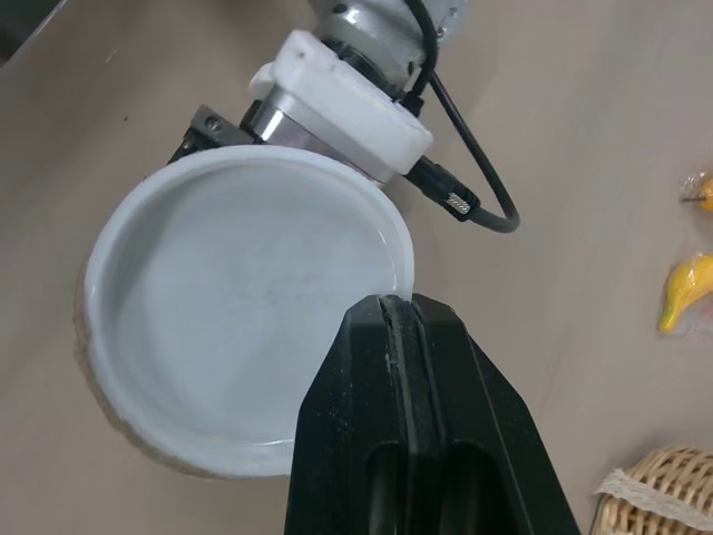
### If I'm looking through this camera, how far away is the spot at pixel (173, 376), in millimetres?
95 millimetres.

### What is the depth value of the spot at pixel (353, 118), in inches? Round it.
5 inches.

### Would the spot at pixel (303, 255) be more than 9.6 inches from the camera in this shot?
No.

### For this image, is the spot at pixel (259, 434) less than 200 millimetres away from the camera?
Yes.

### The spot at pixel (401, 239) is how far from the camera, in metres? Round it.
0.10 metres.

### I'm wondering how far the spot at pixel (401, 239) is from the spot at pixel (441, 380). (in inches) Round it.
2 inches.

